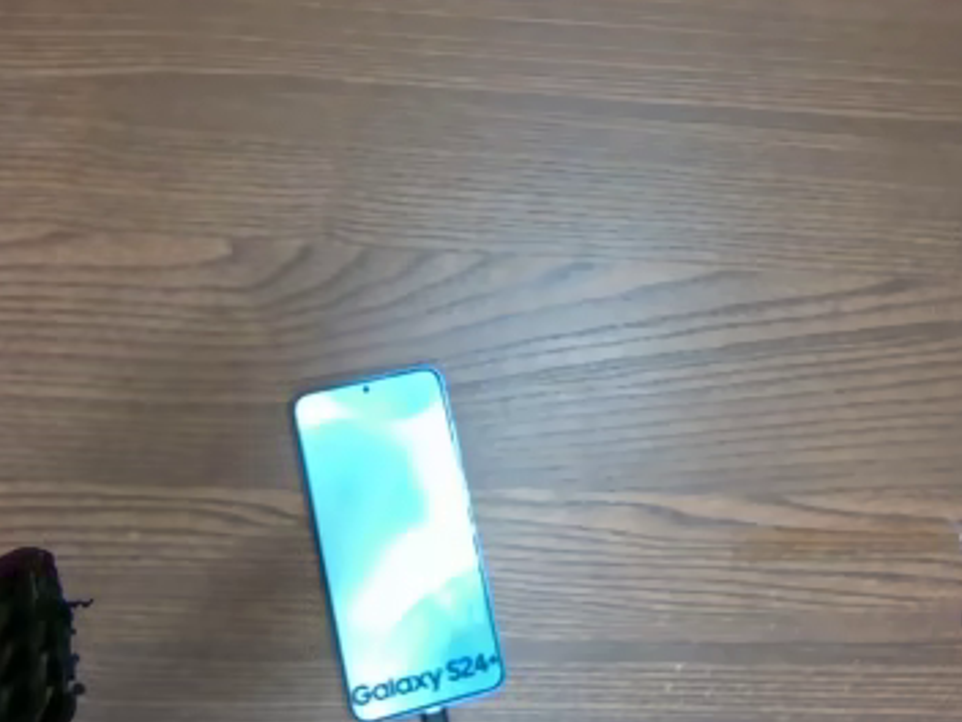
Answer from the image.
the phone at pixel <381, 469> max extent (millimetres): 155
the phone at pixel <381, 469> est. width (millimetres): 74
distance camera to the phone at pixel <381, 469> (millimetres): 432
